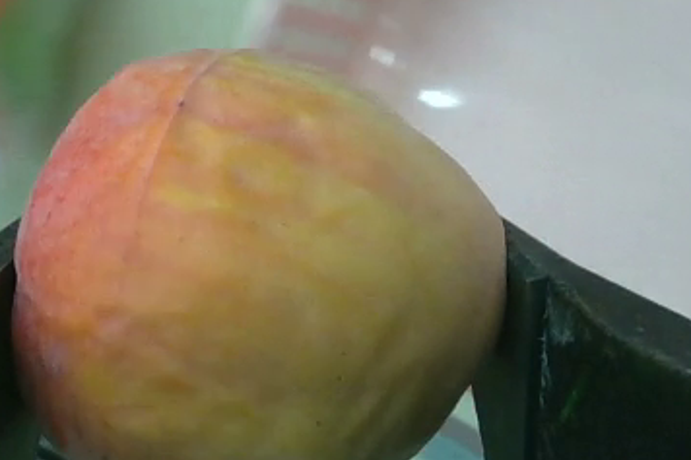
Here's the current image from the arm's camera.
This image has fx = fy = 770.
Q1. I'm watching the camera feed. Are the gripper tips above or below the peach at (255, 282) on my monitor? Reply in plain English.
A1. The gripper tips appear above the peach at (255, 282) in the 2D image.

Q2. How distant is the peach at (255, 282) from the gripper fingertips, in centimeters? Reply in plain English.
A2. From the fingertips, the distance to the peach at (255, 282) comes to 5.7 cm.

